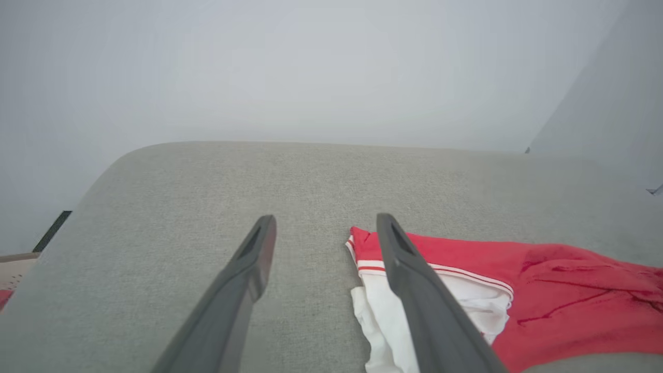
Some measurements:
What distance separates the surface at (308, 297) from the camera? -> approx. 25.5 cm
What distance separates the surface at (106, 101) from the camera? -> approx. 52.8 cm
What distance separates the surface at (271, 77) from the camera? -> approx. 53.9 cm
